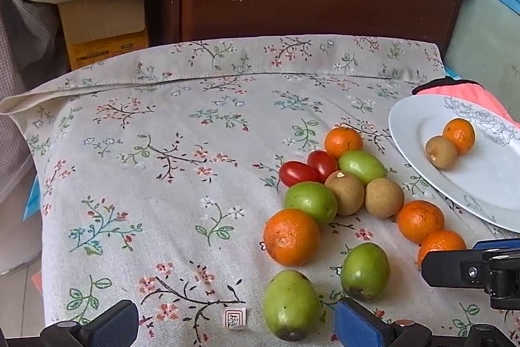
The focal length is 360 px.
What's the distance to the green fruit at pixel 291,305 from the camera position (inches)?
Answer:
Approx. 6.5in
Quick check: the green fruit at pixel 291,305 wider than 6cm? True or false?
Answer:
False
